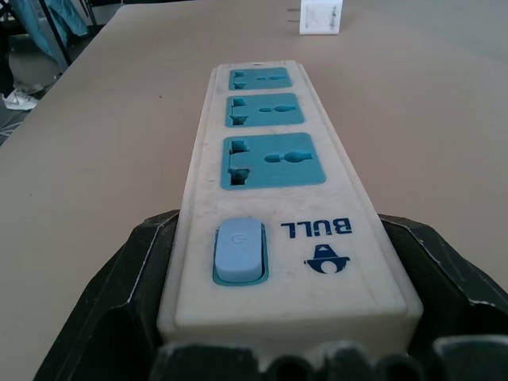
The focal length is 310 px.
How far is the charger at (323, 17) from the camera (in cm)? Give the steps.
Real size ≈ 4.5 cm
Edge pixels: (300, 17), (340, 17)
Size in pixels = 340 − 300 = 40 px
Distance = focal length × real size / size in pixels = 310 × 4.5 / 40 = 34.9 cm
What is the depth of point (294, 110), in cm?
13.8
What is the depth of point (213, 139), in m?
0.121
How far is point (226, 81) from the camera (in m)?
0.169
